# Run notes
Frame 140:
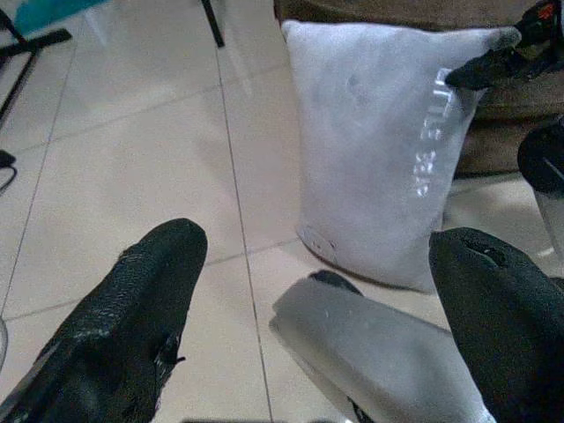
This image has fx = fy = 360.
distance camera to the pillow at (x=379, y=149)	446 mm
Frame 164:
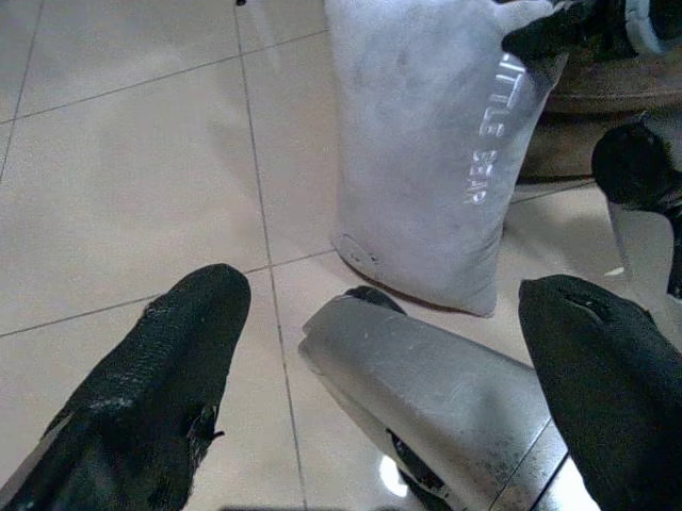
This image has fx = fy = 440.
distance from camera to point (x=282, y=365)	636 mm
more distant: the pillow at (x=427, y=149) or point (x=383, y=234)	Point (x=383, y=234)
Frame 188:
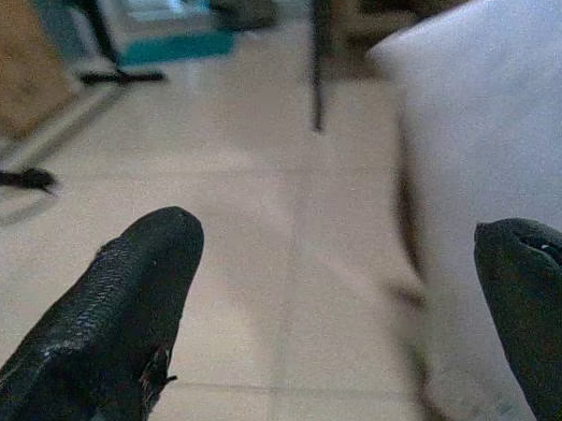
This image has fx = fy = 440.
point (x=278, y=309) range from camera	754 mm
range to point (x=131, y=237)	80 mm
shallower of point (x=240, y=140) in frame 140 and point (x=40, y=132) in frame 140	Point (x=240, y=140) in frame 140
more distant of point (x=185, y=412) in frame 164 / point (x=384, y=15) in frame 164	Point (x=384, y=15) in frame 164
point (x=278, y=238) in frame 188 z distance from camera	875 mm
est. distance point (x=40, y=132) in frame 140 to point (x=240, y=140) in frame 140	619 mm
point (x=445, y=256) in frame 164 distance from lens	533 mm
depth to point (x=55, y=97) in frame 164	935 mm
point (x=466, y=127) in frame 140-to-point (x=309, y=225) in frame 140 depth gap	189 mm
